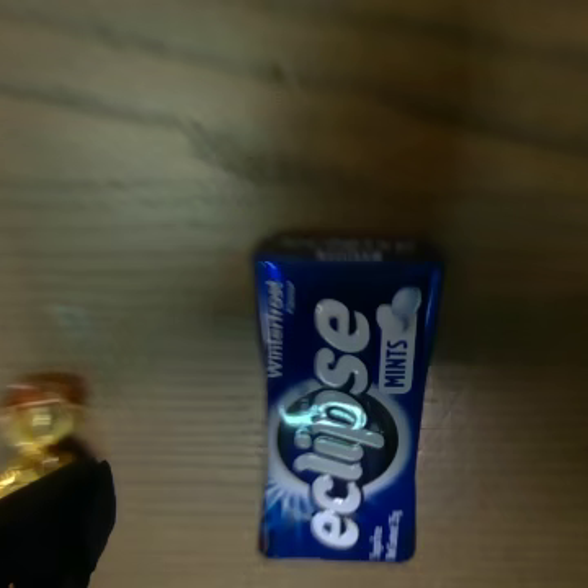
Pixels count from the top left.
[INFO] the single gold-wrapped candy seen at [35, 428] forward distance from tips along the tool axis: 2.6 centimeters
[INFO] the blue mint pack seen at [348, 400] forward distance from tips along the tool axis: 1.7 centimeters
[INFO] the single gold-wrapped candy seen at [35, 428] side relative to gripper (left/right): Left
